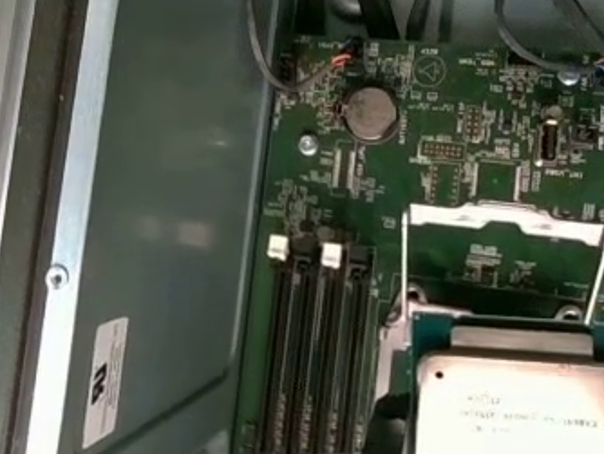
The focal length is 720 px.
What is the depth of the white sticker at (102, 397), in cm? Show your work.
True size ≈ 2.9 cm
Opposite edges: (96, 442), (114, 318)
Size in the image = √((114 - 96)² + (442 - 318)²) = 125 px
Depth = focal length · true size / size in the image = 720 · 2.9 / 125 = 16.7 cm
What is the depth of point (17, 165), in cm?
13.8
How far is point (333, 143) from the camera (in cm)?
27.8
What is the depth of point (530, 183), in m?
0.260
